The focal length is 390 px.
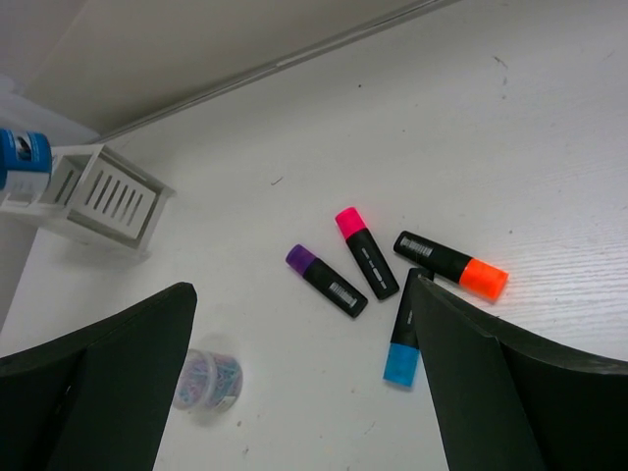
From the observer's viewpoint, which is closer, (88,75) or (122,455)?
(122,455)

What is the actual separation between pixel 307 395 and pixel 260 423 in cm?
5.8

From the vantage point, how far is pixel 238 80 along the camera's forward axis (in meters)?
0.634

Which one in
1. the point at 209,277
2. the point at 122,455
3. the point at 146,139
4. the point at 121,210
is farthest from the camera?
the point at 146,139

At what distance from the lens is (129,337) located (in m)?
0.097

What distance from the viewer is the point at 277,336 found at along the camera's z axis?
1.366 feet

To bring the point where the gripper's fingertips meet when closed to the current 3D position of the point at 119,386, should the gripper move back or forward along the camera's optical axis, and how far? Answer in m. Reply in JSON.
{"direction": "back", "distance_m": 0.057}

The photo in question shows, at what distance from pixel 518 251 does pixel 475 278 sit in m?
0.048

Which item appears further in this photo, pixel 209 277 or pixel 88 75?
pixel 88 75

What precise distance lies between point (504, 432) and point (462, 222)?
12.58 inches

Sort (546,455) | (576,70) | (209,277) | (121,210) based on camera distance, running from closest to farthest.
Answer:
(546,455) < (576,70) < (209,277) < (121,210)

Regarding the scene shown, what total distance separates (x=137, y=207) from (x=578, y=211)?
1.736ft

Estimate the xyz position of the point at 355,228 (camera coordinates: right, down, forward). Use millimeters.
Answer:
(41, -11, 404)

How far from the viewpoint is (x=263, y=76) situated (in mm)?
609

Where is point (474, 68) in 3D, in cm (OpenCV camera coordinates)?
(17.9, -19.2, 43.4)

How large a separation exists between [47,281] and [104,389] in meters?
0.717

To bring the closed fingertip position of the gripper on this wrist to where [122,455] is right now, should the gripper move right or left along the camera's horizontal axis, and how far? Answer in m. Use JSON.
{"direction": "left", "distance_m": 0.042}

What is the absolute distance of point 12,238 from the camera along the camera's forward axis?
0.776 metres

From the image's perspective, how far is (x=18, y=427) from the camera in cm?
6.2

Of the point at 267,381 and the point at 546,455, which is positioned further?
the point at 267,381

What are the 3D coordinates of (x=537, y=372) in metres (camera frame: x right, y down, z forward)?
(0.037, 0.022, 0.064)

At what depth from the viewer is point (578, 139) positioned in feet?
1.158

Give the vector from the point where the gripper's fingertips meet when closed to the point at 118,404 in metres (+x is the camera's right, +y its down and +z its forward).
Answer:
(-0.042, 0.020, -0.058)

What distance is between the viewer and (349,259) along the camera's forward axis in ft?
1.354

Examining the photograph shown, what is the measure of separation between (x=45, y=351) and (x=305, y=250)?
348mm

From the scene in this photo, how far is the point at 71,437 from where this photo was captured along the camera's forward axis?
7.4 cm

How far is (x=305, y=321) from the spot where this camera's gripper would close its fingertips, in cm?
26.7
